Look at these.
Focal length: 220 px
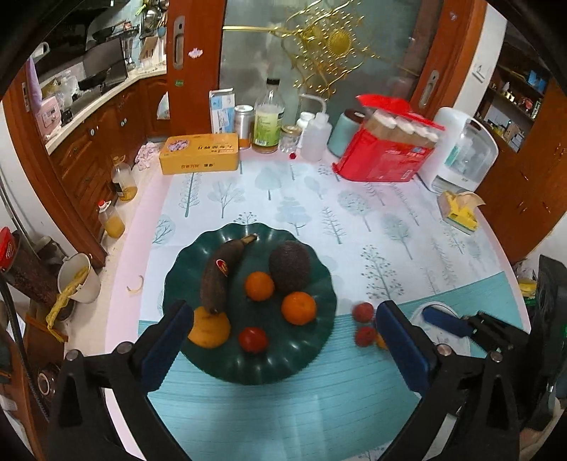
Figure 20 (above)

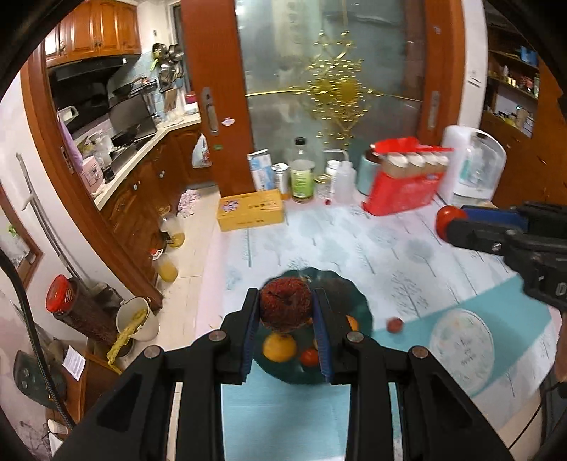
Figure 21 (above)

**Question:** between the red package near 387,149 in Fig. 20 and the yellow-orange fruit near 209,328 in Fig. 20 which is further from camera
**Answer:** red package

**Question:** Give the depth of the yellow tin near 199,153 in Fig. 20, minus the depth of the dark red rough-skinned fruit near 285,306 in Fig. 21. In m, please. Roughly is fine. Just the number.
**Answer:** 0.31

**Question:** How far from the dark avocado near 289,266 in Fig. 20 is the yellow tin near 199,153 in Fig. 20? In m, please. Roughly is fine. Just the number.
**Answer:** 0.32

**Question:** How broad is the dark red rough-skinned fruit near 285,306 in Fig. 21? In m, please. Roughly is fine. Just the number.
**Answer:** 0.03

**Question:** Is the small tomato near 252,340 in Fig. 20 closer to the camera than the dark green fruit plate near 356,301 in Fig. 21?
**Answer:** Yep.

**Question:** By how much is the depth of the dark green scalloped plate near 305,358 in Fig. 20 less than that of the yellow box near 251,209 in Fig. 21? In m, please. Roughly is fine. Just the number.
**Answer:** 0.33

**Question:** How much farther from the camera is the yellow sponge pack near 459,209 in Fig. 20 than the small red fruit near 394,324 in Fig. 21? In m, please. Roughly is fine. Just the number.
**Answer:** 0.12

